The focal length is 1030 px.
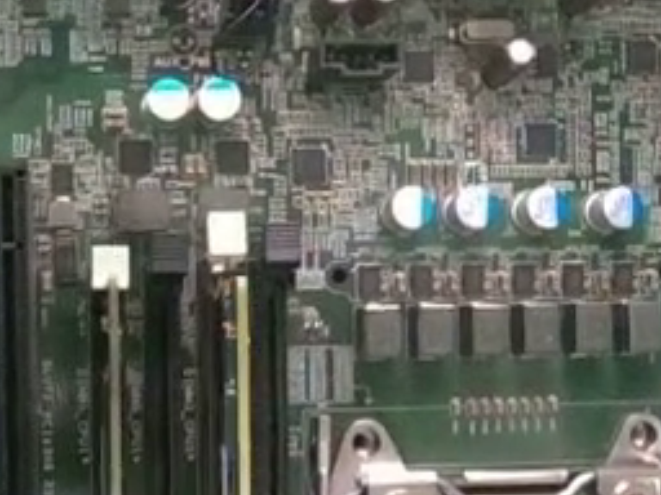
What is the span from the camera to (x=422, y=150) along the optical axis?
0.674ft

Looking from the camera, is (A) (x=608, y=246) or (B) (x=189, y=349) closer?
(B) (x=189, y=349)

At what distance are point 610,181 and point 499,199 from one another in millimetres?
23

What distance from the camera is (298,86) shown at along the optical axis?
20.1 cm

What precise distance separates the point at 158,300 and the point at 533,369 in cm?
7.6

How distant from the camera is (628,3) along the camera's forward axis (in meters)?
0.217

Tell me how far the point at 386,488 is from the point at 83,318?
0.066 meters

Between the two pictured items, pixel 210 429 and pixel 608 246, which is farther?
pixel 608 246

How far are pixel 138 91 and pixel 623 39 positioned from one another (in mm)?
97

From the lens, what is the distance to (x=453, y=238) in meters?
0.205

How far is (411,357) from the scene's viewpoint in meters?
0.201

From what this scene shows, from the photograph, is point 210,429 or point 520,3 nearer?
point 210,429

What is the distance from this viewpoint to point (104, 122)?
0.192 m

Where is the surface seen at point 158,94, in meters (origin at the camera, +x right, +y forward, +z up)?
(-0.031, 0.187, 0.028)

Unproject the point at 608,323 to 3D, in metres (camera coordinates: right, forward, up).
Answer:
(0.052, 0.206, -0.015)

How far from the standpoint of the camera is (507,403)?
0.206 metres

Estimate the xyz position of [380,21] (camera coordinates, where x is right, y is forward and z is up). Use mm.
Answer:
(9, 204, 43)

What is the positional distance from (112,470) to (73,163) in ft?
0.191

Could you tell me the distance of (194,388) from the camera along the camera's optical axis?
19.0 cm

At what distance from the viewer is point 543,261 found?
0.209 meters

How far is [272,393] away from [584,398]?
6.3cm
